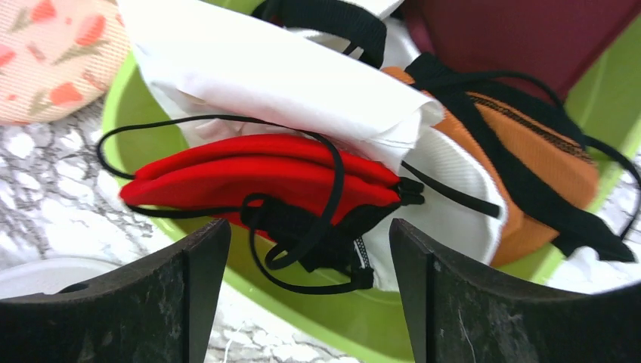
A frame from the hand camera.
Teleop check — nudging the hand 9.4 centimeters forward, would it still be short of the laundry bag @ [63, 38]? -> yes
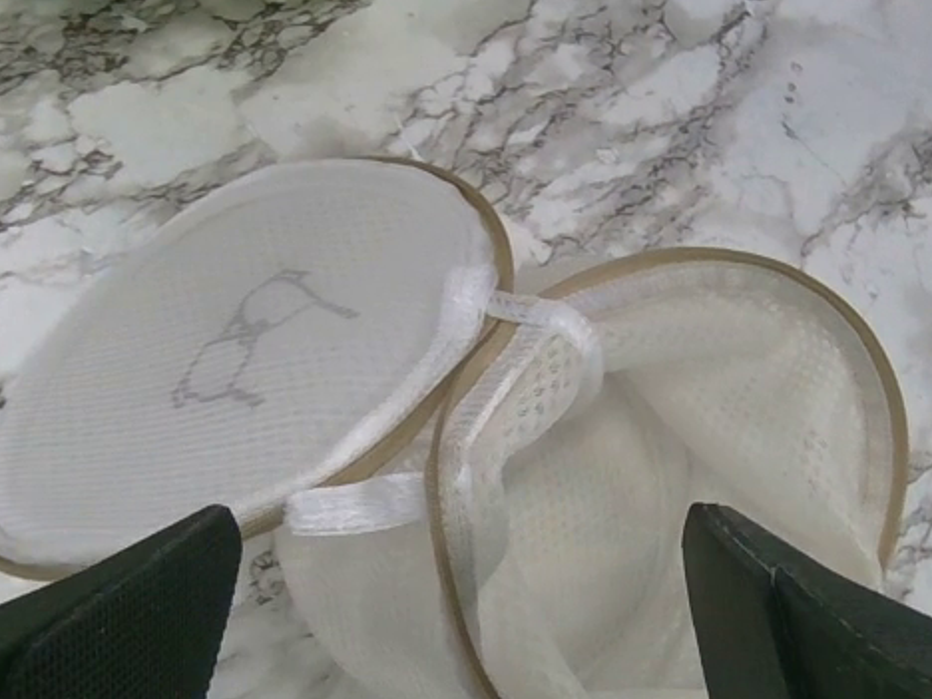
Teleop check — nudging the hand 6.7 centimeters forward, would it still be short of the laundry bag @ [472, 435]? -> no
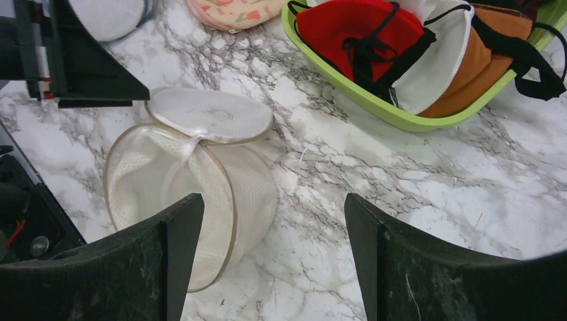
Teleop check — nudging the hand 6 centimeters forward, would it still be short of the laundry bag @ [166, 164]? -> yes
